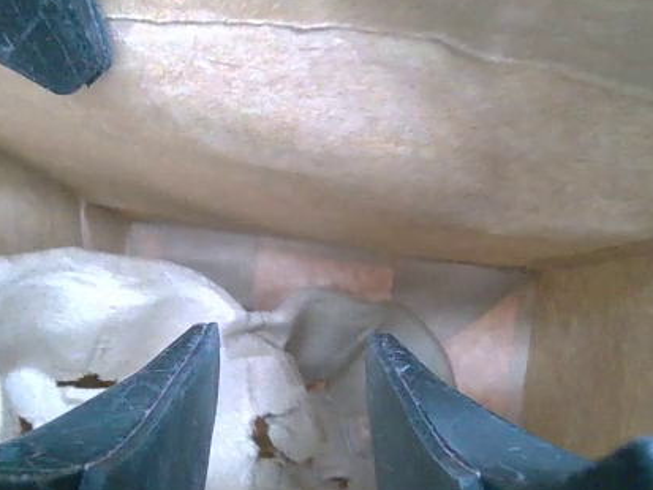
Distance, the surface at (329, 332) to the surface at (388, 463)? I need it in inches.
5 in.
Estimate how far from the lens the surface at (138, 332) is. I need it in inches.
8 in.
Let me know the depth of the surface at (356, 335). I need it in inches.
9 in.
What's the depth of the surface at (388, 463) in this frame? I need it in inches.
4 in.
How far off is the surface at (138, 332) from the surface at (498, 301)? I need it in inches.
6 in.
